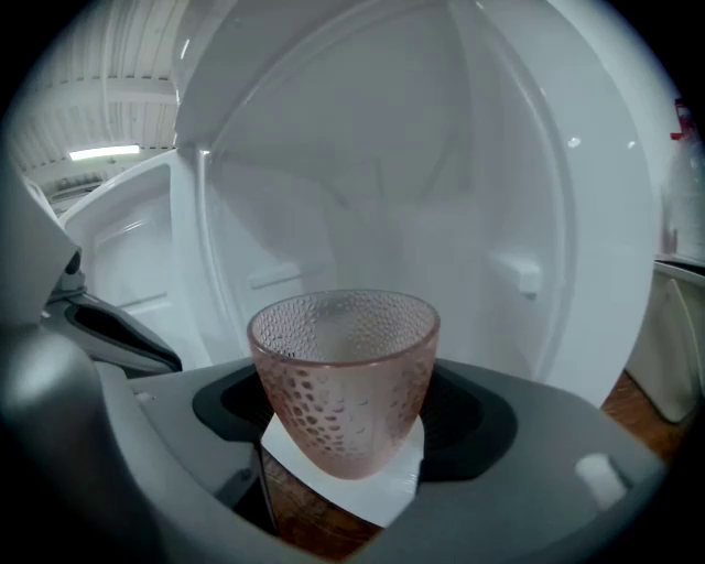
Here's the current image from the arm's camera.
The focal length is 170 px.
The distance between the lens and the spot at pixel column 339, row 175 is 9.3in.
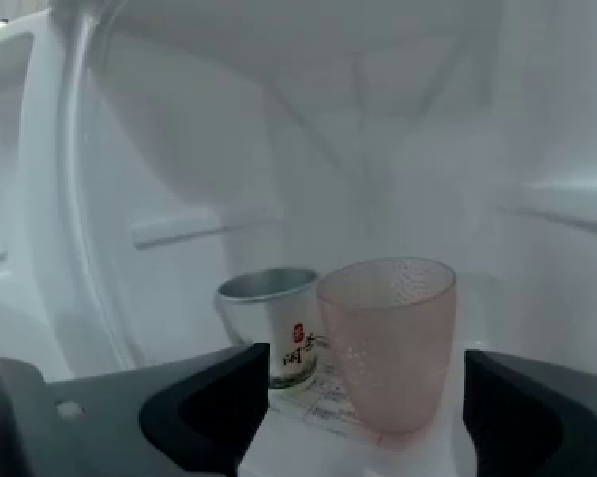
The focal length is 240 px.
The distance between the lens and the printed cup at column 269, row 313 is 6.4in.
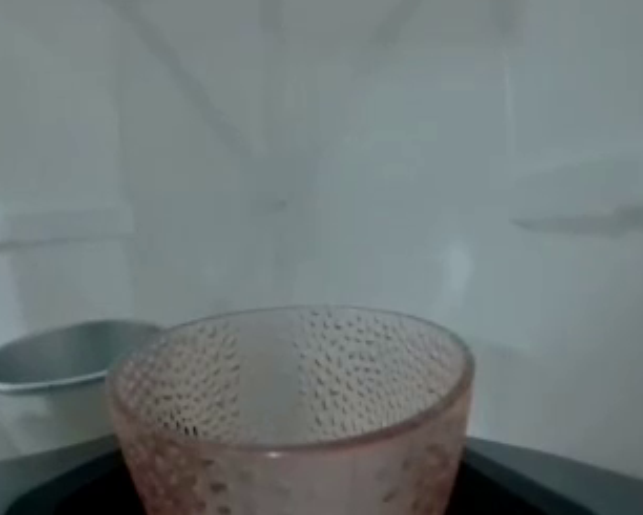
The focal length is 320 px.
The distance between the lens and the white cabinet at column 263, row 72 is 5.7in.
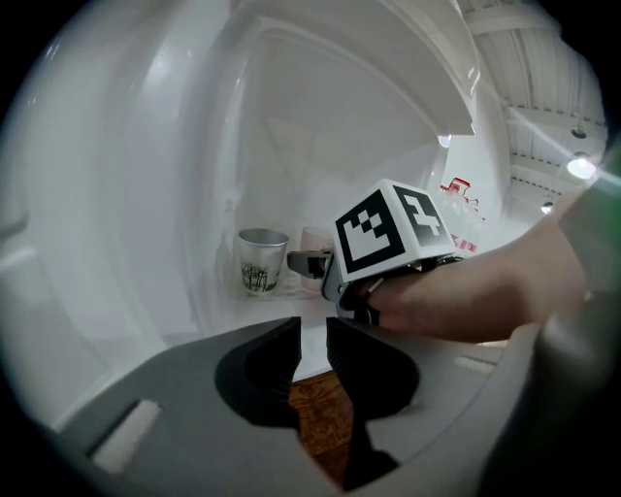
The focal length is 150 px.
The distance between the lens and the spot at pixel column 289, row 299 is 9.0in.
